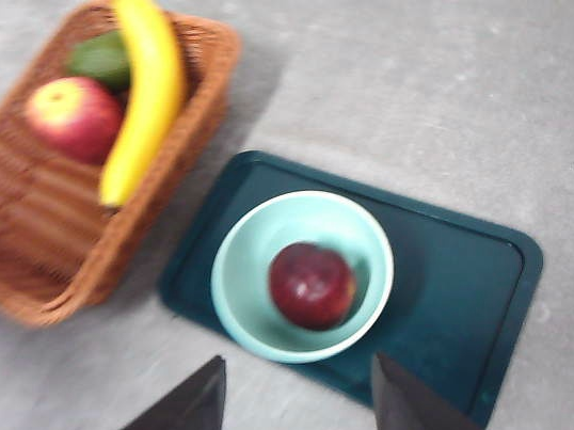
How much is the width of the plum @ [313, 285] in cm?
6.0 cm
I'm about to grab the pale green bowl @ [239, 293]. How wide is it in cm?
12.3 cm
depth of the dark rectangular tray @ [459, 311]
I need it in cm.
34.4 cm
